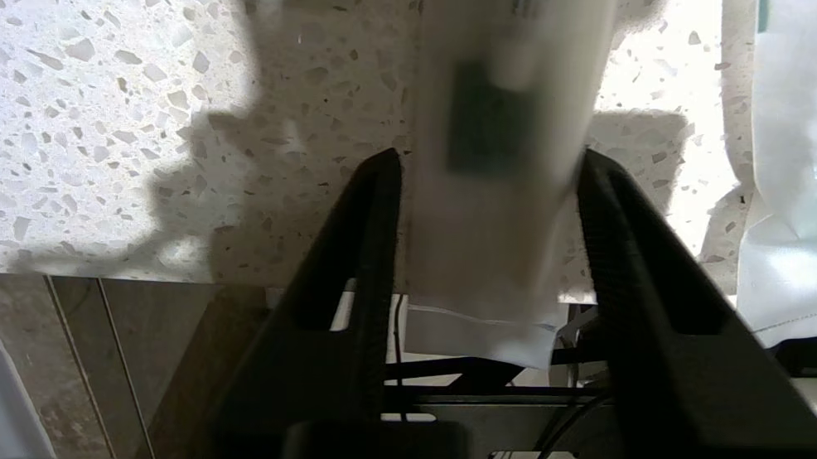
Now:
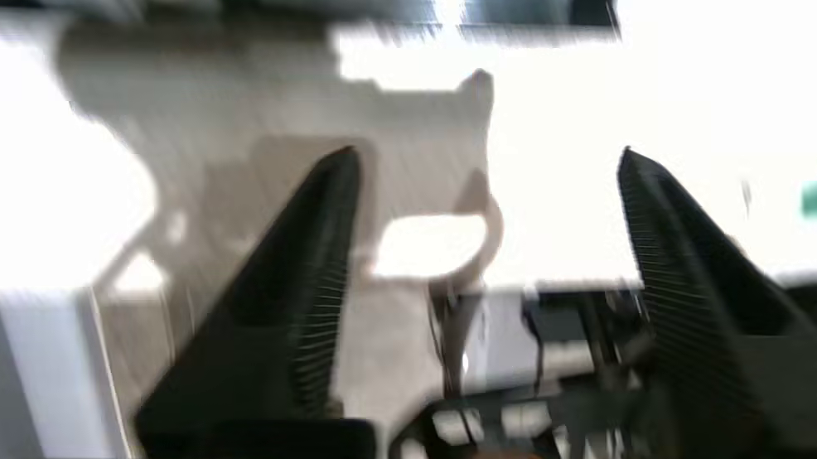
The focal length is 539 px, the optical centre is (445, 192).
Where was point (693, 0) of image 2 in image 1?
out of view
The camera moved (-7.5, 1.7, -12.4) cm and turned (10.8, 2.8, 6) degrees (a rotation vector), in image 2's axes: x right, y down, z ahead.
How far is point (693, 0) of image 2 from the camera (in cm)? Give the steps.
In image 1: out of view, so can't triangulate
Depth: about 22.5 cm
